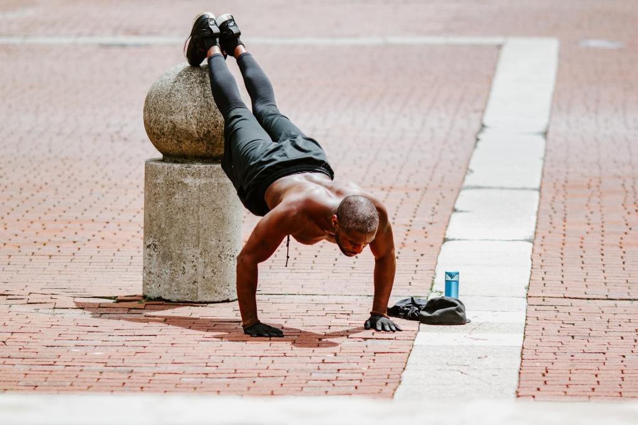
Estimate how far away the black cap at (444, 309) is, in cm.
1382.0
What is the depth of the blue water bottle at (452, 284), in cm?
1441.4
